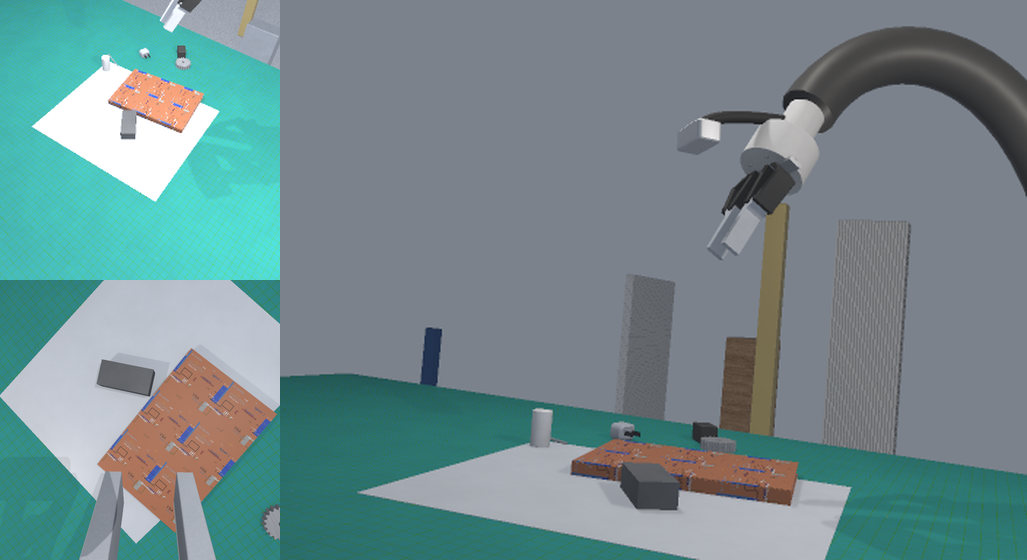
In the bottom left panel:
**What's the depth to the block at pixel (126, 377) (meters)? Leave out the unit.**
0.346

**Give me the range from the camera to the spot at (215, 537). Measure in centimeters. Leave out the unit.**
34.6

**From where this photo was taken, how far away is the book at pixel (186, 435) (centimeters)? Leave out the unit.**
34.0

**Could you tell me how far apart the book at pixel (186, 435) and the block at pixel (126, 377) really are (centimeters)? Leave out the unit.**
12.5

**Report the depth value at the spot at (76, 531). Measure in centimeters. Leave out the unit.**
38.4

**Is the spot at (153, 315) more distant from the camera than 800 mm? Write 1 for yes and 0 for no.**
0

